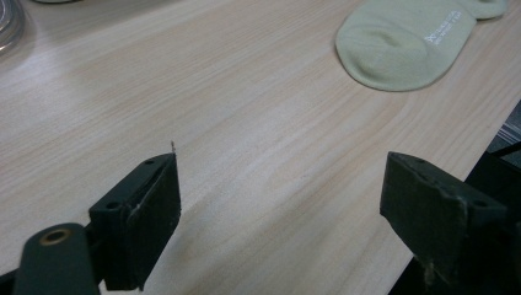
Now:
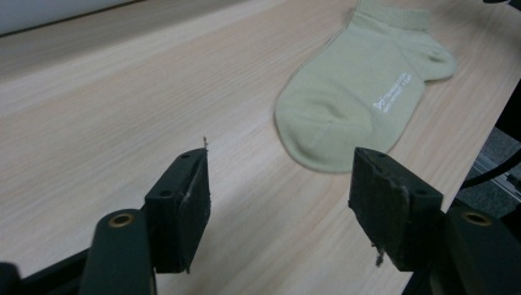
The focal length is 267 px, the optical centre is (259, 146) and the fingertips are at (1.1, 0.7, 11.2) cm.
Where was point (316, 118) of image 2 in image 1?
[374, 44]
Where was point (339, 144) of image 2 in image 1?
[398, 64]
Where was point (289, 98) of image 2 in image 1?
[347, 31]
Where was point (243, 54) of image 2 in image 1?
out of view
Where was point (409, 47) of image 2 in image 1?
out of view
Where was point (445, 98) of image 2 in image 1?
[495, 35]
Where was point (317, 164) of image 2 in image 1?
[377, 82]
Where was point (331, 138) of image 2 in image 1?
[390, 58]
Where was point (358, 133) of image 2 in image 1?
[414, 55]
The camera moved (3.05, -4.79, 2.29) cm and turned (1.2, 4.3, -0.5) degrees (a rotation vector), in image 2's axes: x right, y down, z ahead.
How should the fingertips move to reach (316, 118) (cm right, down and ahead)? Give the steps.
Same point in image 1: (374, 44)
Lens distortion: small
With the camera's turn undone = (374, 44) rotated by (-1.2, -4.3, 0.5) degrees = (351, 54)
Parallax in y = 54 - 118 = -64 px
Pixels from centre = 54 - 146 = -92 px
Depth = (focal length · move down - pixels from centre · move ahead) / parallax = (267 · (-4.79) - (-92) · 2.29) / (-64) = (-1278.93 - (-210.68)) / (-64) = -1068.25 / (-64) = 16.7 cm
Right of the camera = (x - centre x) · depth / focal length = (316 - 259) · 16.7 / 267 = 3.6 cm
Down from the camera = (y - centre y) · depth / focal length = (118 - 146) · 16.7 / 267 = -1.8 cm
From the fingertips = (right, down, depth) - fingertips = (3.6, -1.8, 16.7) - (1.1, 0.7, 11.2) = (2.5, -2.5, 5.5) cm
Is that point where the fingertips would close? no
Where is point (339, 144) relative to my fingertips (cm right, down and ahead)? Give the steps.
Same point in image 1: (398, 64)
Lens distortion: small
With the camera's turn undone = (398, 64) rotated by (-1.2, -4.3, 0.5) degrees = (373, 74)
Parallax in y = 74 - 144 = -70 px
Pixels from centre = 74 - 146 = -72 px
Depth = (focal length · move down - pixels from centre · move ahead) / parallax = (267 · (-4.79) - (-72) · 2.29) / (-70) = (-1278.93 - (-164.88)) / (-70) = -1114.05 / (-70) = 15.9 cm
Right of the camera = (x - centre x) · depth / focal length = (339 - 259) · 15.9 / 267 = 4.8 cm
Down from the camera = (y - centre y) · depth / focal length = (144 - 146) · 15.9 / 267 = -0.1 cm
From the fingertips = (right, down, depth) - fingertips = (4.8, -0.1, 15.9) - (1.1, 0.7, 11.2) = (3.7, -0.8, 4.7) cm
Is that point where the fingertips would close? no
